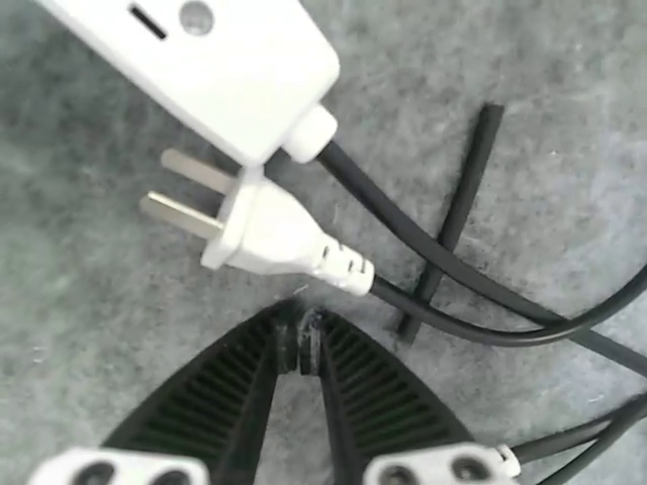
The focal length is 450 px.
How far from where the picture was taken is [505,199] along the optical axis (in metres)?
0.117

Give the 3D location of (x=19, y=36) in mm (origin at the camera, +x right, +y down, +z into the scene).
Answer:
(-62, -41, 90)

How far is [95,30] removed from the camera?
6.9cm

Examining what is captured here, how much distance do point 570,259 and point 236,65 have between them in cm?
10.0

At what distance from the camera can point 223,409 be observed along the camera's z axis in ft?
0.284

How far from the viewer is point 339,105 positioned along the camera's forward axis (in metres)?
0.103

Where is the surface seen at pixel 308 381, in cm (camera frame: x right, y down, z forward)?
(-0.7, 3.8, 12.4)

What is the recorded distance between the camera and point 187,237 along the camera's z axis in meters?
0.107

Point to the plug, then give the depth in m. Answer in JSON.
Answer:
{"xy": [268, 231], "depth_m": 0.091}

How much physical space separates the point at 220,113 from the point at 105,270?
0.172ft

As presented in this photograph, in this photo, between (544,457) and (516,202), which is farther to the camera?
(544,457)

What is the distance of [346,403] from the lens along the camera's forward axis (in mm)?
90

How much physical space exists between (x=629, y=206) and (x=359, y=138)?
76 mm

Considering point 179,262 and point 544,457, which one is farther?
point 544,457

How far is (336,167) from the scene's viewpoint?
0.101 m

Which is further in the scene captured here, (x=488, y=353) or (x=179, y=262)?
(x=488, y=353)

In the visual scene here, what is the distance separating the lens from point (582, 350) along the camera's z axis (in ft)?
0.443
